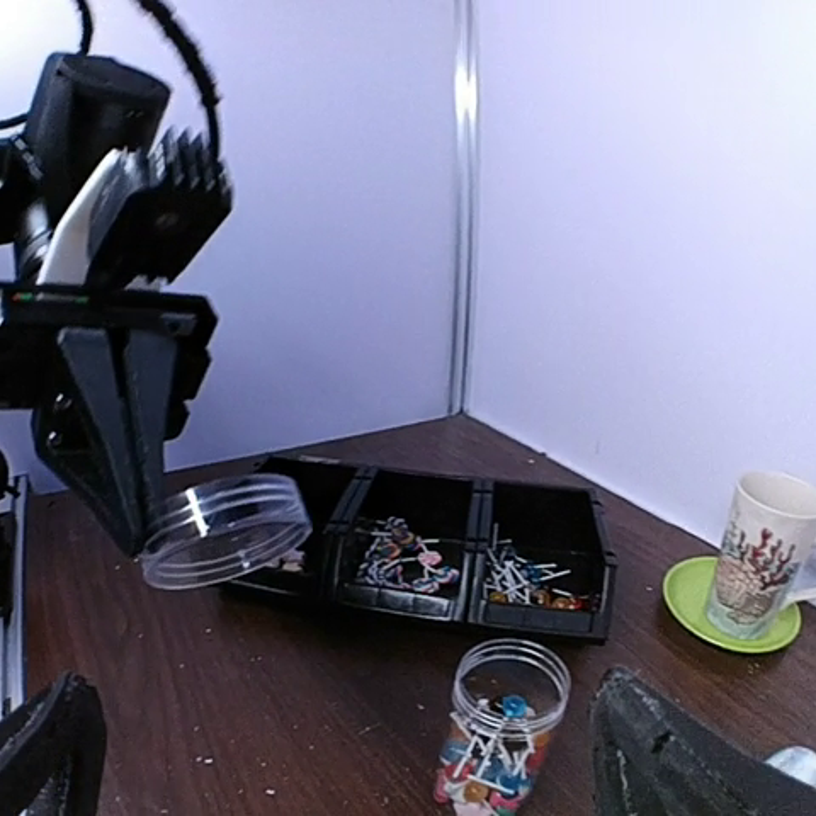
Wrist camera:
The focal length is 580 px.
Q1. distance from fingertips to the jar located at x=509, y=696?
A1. 11 in

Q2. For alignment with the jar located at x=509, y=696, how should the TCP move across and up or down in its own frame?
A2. 4 in to the right; 8 in down

